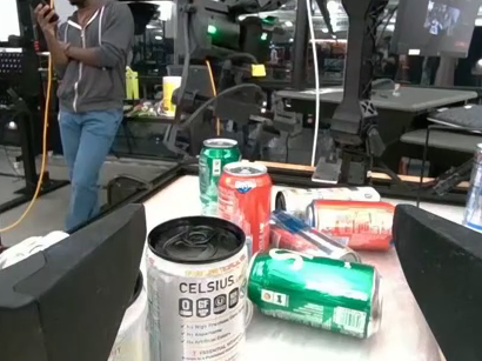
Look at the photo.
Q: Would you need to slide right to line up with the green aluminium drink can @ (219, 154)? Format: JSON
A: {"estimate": false}
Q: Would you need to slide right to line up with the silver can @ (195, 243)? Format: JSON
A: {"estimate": false}
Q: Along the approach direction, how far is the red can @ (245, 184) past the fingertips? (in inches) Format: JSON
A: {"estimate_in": 11.4}
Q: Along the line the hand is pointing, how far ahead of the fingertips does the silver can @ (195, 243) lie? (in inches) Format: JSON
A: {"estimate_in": 3.7}
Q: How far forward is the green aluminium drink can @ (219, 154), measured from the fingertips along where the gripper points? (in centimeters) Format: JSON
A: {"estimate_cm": 38.4}
